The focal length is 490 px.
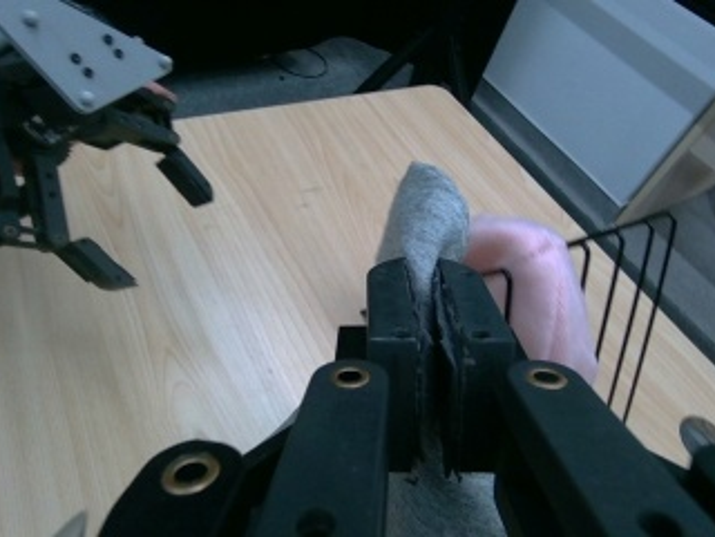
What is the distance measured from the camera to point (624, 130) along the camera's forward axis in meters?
1.40

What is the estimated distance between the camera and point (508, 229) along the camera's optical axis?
0.25 meters

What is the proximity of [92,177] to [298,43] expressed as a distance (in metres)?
1.39

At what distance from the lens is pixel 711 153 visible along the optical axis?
4.079 ft

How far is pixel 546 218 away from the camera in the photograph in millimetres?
570

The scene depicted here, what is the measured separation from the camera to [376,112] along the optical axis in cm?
63.7

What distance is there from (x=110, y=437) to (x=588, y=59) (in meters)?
1.58

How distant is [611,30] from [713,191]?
0.83 metres

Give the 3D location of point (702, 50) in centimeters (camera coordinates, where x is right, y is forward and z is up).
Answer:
(85.9, 116.0, 54.2)

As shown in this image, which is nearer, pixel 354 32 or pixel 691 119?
pixel 691 119

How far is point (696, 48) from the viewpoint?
1.17m

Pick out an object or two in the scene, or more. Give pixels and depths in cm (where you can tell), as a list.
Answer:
- grey cloth [421,229]
- pink cloth [539,278]: 24.5 cm

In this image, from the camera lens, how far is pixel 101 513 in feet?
1.02

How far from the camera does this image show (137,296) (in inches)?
16.17

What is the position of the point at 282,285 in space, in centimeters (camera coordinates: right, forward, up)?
(-6.7, 44.3, -1.5)

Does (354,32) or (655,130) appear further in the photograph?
(354,32)

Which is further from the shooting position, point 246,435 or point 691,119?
point 691,119

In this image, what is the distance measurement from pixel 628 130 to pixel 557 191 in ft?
0.92
